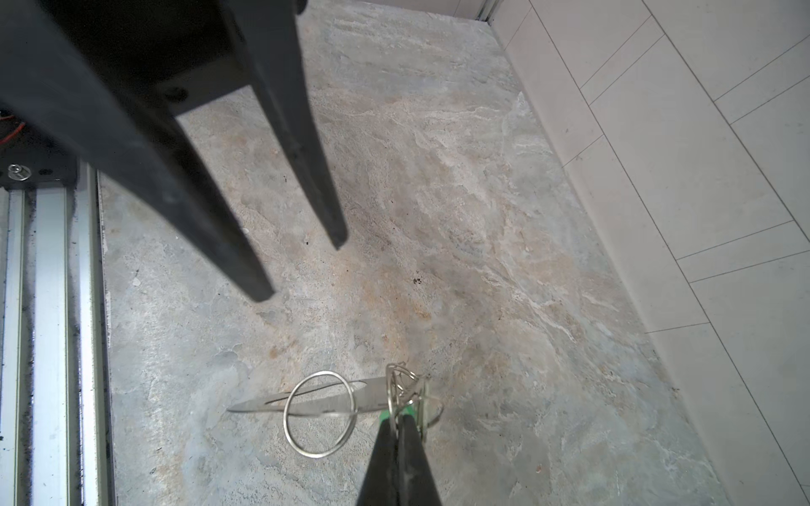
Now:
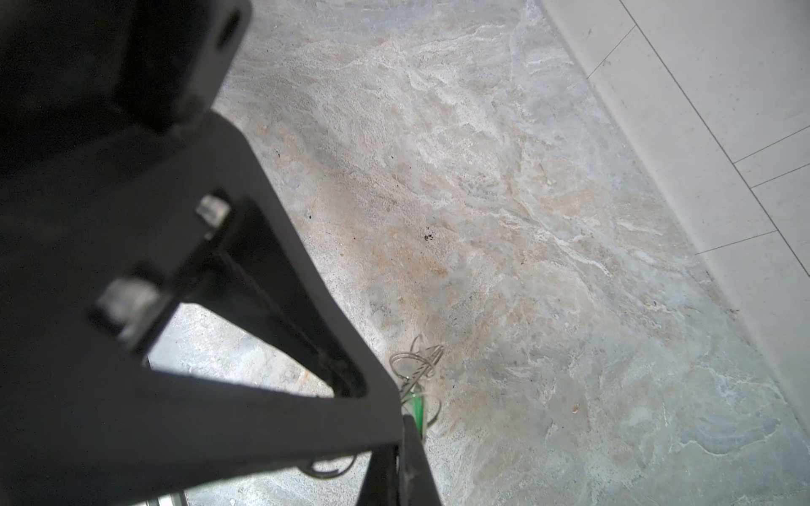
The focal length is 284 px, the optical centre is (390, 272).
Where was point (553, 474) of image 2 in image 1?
out of view
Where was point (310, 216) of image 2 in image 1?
[307, 243]
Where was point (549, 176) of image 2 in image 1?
[528, 244]
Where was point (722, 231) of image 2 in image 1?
[666, 316]
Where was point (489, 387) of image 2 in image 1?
[459, 438]
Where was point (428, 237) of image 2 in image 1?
[417, 280]
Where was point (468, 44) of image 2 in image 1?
[468, 119]
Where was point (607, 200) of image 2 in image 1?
[575, 273]
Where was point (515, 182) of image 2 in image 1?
[498, 244]
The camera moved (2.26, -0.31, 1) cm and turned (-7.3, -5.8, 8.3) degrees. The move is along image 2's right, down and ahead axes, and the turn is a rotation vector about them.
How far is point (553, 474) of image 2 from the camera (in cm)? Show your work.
In image 1: out of view, so can't triangulate
Depth ≈ 32.0 cm
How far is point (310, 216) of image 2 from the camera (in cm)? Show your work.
In image 1: (307, 243)
Lens distortion: small
Corrected for the turn = (307, 243) rotated by (7.3, 5.8, -8.3) degrees = (330, 217)
Parallax in x = 330 - 310 = 20 px
Pixels from centre = 330 - 390 = -60 px
Depth = (focal length · move right - pixels from centre · move ahead) / parallax = (284 · 2.26 - (-60) · 1) / 20 = (641.84 - (-60)) / 20 = 701.84 / 20 = 35.1 cm
